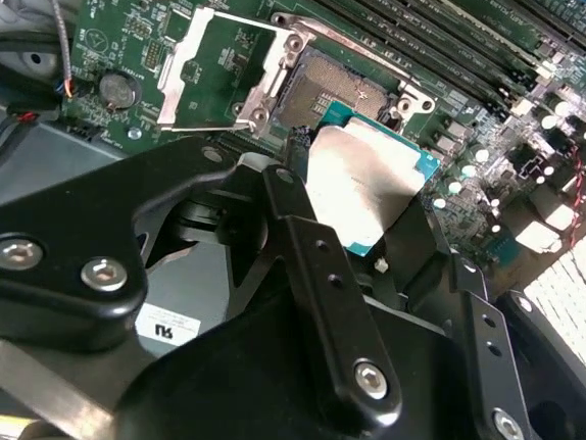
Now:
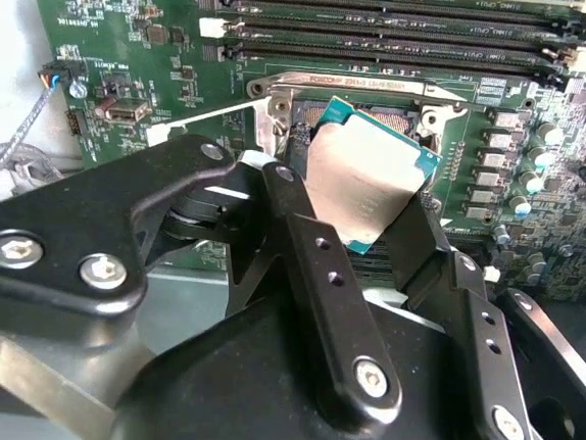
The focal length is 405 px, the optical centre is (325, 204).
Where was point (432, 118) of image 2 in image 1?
[405, 106]
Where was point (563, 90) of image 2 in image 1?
[501, 123]
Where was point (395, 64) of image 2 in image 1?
[397, 51]
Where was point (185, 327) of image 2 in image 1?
hidden
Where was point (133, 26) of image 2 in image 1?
out of view
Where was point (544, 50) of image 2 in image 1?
[500, 89]
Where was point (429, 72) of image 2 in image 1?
[417, 69]
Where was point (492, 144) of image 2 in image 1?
[439, 144]
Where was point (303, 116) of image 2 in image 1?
[308, 61]
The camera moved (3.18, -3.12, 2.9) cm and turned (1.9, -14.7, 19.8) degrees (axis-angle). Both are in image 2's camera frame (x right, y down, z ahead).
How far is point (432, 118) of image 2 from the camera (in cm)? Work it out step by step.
Same point in image 1: (405, 106)
Lens distortion: small
With the camera's turn undone = (405, 106) rotated by (-1.9, 14.7, -19.8) degrees = (478, 72)
Shift in x = 478 - 432 = 46 px
Pixels from centre = 478 - 325 = 153 px
Depth = (focal length × move right - pixels from centre × move ahead) / shift = (405 × 3.18 - 153 × 2.9) / 46 = (1287.9 - 443.7) / 46 = 844.2 / 46 = 18.4 cm
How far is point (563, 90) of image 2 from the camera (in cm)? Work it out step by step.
Same point in image 1: (501, 123)
Lens distortion: small
With the camera's turn undone = (501, 123) rotated by (-1.9, 14.7, -19.8) degrees = (594, 44)
Shift in y = 44 - 90 = -46 px
Pixels from centre = 44 - 204 = -160 px
Depth = (focal length × move down - pixels from centre × move ahead) / shift = (405 × (-3.12) - (-160) × 2.9) / (-46) = (-1263.6 - (-464)) / (-46) = -799.6 / (-46) = 17.4 cm
